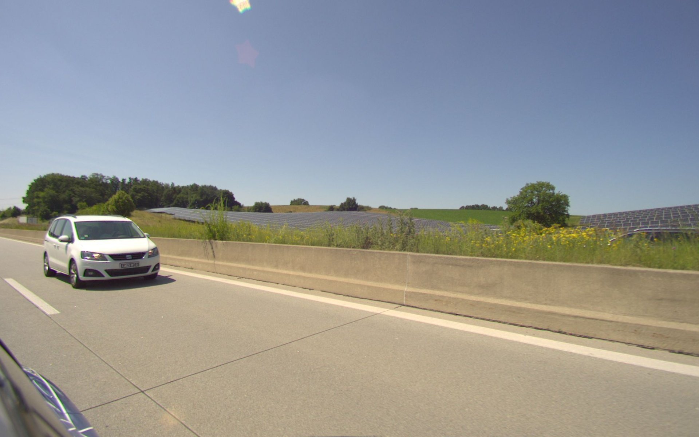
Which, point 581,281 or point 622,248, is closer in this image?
point 581,281

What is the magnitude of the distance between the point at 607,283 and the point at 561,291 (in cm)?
52

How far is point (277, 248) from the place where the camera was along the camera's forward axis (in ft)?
29.5

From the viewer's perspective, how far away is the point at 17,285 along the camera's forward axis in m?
9.10

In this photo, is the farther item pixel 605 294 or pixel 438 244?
pixel 438 244

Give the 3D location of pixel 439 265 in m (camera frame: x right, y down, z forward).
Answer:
(1.59, 0.79, 6.08)

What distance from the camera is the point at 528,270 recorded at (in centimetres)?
523

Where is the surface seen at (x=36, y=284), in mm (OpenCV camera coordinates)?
(-7871, 1661, 9299)

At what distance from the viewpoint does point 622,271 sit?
4.51 meters

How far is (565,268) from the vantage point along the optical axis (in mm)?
4897

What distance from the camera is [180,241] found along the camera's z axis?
12.6m

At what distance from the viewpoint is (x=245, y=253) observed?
9.93 meters

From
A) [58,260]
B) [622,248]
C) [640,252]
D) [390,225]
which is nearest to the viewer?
[640,252]

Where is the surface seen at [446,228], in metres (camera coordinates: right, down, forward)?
(2.34, 0.26, 8.31)

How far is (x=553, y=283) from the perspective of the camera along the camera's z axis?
4984mm

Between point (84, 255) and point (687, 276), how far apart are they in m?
14.4

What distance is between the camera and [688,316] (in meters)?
4.05

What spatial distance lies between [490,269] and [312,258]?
3.96 m

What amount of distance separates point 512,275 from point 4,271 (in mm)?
15171

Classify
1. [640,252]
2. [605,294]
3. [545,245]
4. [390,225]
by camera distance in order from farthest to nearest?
[390,225] > [545,245] > [640,252] > [605,294]

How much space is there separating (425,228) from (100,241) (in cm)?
1102

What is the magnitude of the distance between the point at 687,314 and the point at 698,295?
0.23 metres

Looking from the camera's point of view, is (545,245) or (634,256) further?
(545,245)
